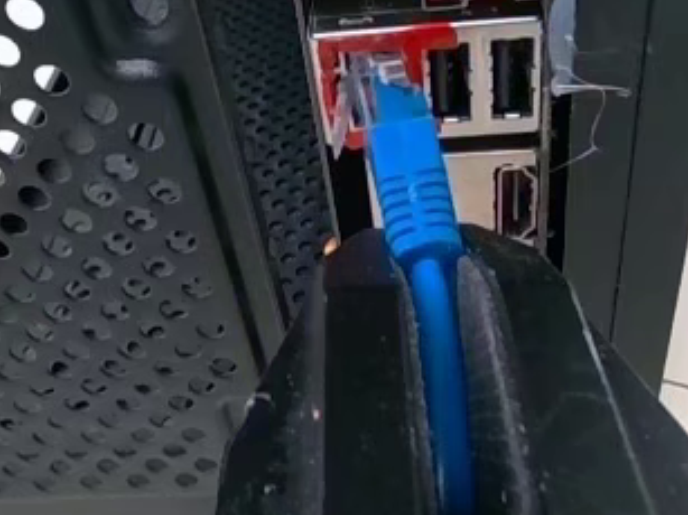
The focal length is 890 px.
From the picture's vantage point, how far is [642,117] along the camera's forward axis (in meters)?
0.12

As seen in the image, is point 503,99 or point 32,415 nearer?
point 503,99

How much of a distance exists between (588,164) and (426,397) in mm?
67

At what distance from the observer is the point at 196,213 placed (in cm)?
13.4

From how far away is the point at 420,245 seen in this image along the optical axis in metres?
0.08

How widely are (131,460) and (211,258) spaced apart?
6.0 centimetres

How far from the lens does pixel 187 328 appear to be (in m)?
0.15

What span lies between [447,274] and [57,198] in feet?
0.24

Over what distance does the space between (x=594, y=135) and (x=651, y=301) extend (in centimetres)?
3.6

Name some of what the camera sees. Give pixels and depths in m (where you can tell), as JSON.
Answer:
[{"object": "blue ethernet cable", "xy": [413, 200]}, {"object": "red-framed port", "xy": [346, 61], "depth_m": 0.122}]

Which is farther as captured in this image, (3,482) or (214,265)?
(3,482)

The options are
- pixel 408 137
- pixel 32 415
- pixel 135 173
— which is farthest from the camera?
pixel 32 415

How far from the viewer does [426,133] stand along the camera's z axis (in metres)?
0.10

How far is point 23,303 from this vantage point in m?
0.15

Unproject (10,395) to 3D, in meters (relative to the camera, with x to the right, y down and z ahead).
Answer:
(-0.062, 0.025, 0.165)

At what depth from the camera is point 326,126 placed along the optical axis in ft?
0.43

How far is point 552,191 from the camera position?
138 mm

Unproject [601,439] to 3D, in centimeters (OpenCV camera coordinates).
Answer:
(1.8, 1.3, 6.3)
